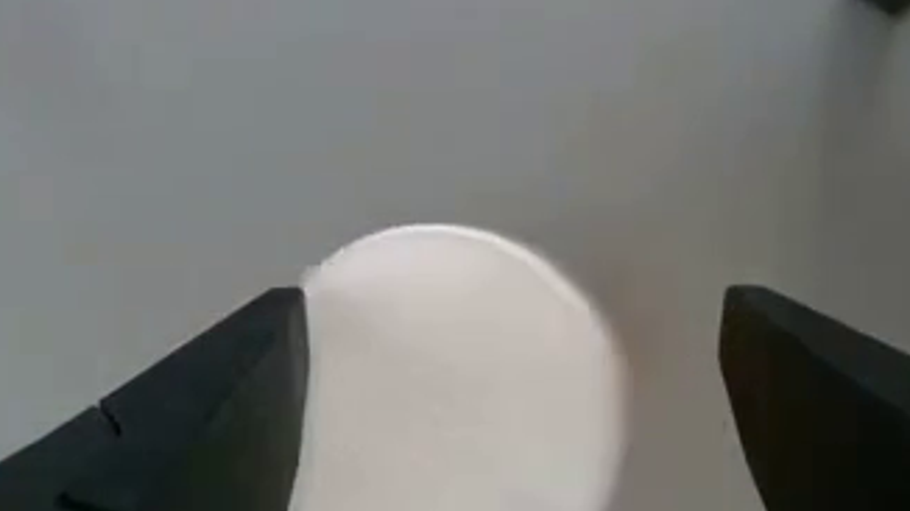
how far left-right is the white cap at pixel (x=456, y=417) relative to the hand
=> 1.0cm left
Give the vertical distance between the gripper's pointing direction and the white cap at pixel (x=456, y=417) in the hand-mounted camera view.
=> 0.9cm down
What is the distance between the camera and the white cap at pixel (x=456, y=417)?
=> 10.9cm
